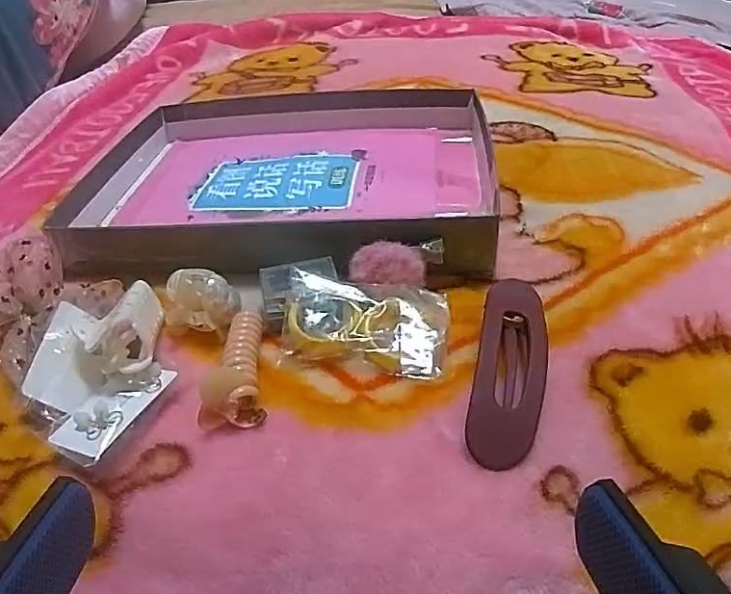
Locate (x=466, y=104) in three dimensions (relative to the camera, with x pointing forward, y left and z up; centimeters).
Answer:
(50.4, -9.1, 17.2)

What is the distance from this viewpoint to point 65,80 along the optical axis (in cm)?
78.0

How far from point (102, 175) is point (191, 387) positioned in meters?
0.249

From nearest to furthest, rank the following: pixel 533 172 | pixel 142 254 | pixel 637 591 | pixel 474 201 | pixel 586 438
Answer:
pixel 637 591, pixel 586 438, pixel 142 254, pixel 474 201, pixel 533 172

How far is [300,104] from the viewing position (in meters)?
0.521

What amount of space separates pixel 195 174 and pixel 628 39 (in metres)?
0.655

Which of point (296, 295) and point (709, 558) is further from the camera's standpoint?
point (296, 295)

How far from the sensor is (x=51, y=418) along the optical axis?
10.25 inches

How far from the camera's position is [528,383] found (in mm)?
254

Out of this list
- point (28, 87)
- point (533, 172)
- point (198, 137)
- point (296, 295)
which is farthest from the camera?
point (28, 87)

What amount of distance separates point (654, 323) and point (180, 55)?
0.715 meters

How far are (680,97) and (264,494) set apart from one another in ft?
1.990

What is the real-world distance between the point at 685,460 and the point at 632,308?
0.349 ft

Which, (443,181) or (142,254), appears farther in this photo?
(443,181)

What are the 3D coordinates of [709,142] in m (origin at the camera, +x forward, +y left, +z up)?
(0.484, -0.329, 0.149)

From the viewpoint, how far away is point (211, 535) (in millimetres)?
220

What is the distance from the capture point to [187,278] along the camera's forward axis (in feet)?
0.988

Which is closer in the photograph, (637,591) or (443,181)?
(637,591)

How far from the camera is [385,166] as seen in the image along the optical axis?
46.0cm

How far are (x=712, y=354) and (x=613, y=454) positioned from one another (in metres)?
0.093

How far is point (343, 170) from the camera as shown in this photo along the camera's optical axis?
1.478 feet

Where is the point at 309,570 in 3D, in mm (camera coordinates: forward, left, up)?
(210, 21, -105)

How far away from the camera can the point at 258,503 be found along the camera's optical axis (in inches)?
9.05
